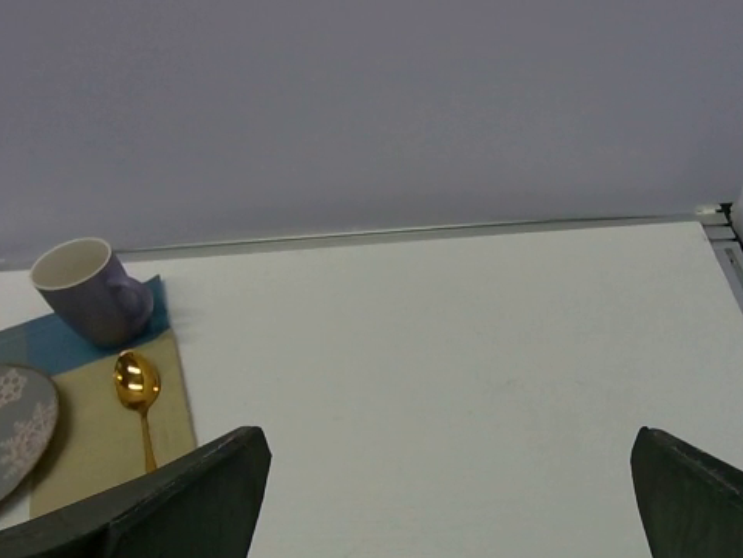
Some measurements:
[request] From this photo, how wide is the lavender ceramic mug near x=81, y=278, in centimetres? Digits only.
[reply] 7.8
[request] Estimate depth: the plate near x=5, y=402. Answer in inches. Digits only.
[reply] 24.3
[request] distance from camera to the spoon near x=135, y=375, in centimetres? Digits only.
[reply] 60.6
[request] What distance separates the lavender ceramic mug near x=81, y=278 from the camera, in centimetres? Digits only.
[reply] 63.7
